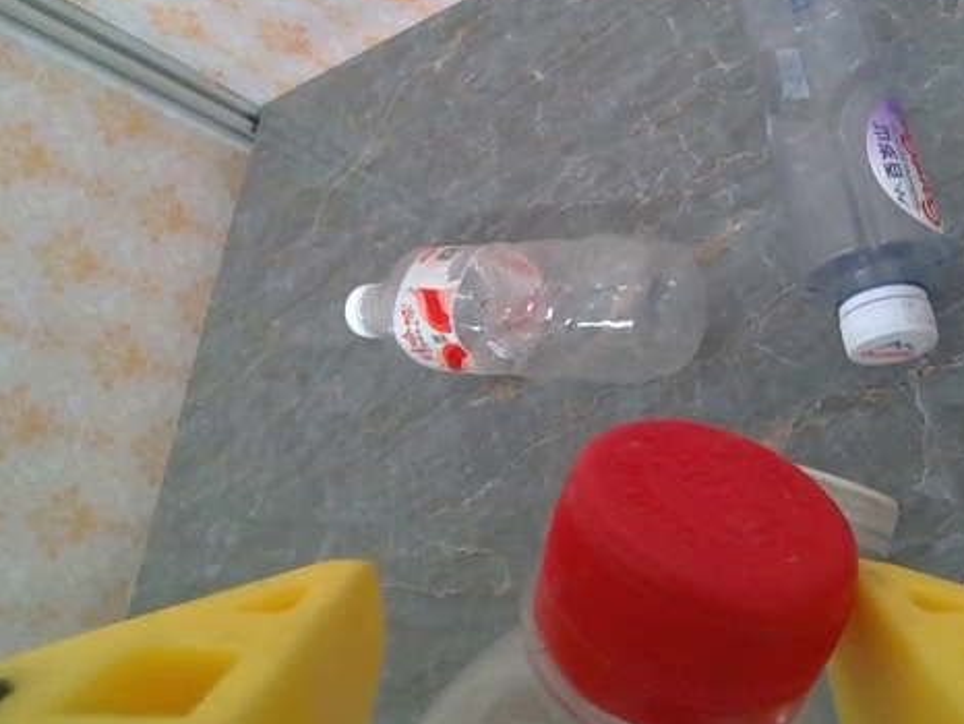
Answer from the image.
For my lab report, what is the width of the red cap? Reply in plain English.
The breadth of the red cap is about 0.030 m.
